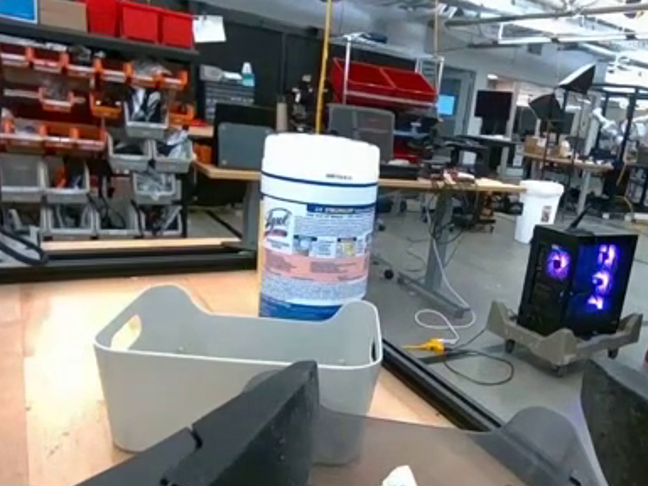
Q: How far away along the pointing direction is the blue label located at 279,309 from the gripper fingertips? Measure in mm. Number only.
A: 379
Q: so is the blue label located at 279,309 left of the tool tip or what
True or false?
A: true
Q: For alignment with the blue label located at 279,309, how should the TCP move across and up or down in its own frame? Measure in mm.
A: left by 120, down by 146
